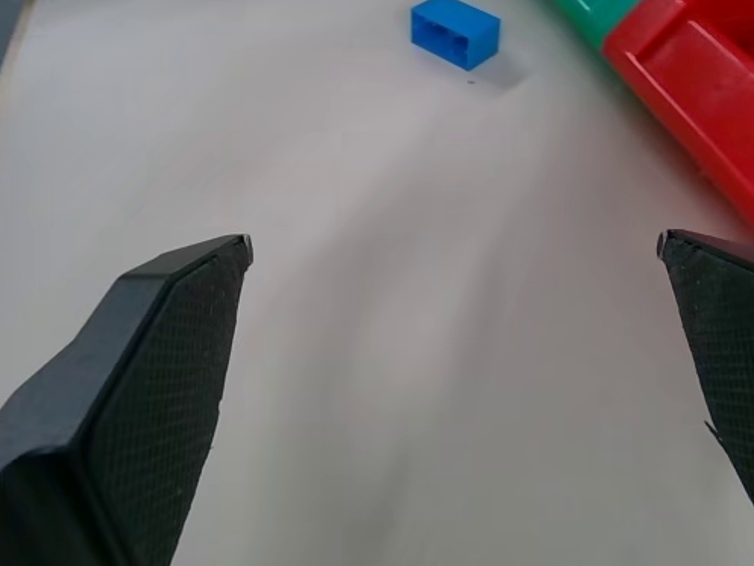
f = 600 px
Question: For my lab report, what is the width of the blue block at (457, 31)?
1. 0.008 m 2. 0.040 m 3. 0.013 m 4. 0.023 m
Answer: 4.

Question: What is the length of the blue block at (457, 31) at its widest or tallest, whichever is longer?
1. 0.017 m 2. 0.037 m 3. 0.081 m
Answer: 2.

